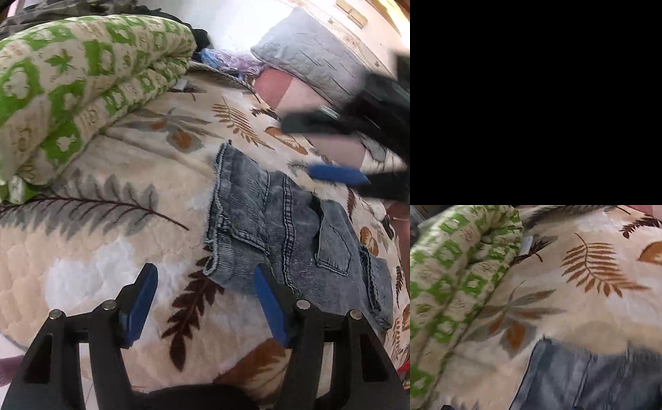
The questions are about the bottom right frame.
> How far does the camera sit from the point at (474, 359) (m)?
I'd estimate 0.27 m.
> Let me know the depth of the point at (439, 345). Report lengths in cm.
Roughly 26 cm.
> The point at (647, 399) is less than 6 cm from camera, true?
No.
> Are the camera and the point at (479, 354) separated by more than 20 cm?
Yes.
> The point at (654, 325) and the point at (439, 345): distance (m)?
Around 0.32 m.
